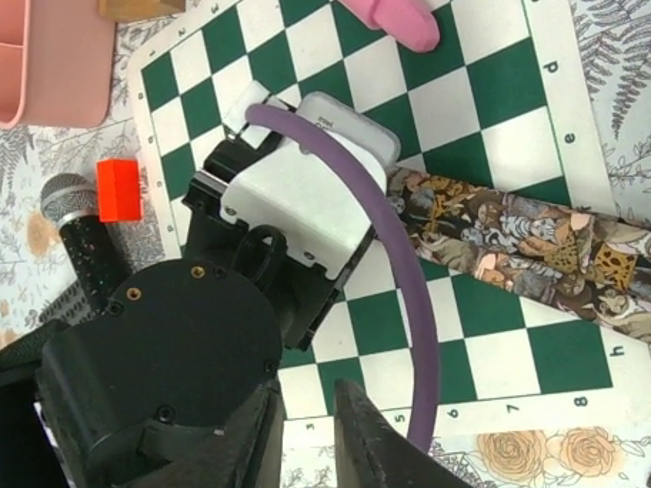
Prompt: Need the left-right offset of the pink marker wrt the fingertips. Measure in cm.
Response: right by 4.0

Prompt: Align with the wooden block at (129, 0): left or right?
Response: left

Prompt: Is the gripper going to be short of the pink marker even after moving 62 cm in the direction it points?
Response: no

Prompt: Going 30 cm along the direction the fingers point: short of the green-and-white chessboard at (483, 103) still?
Response: no

Prompt: Should the jaws be shifted right to match up with the red block at (116, 169)?
Response: no

Prompt: How far left or right of the fingertips is the green-and-white chessboard? Measure in cm.
Response: right by 9.5

Prompt: How far in front of the tool tip does the red block at (116, 169) sit along the tool axis, ignoring sideways offset? Measure in cm. Digits only.
Response: 33.5

Prompt: Say the depth of the wooden block at (129, 0). Measure in cm. Digits only.
Response: 47.9

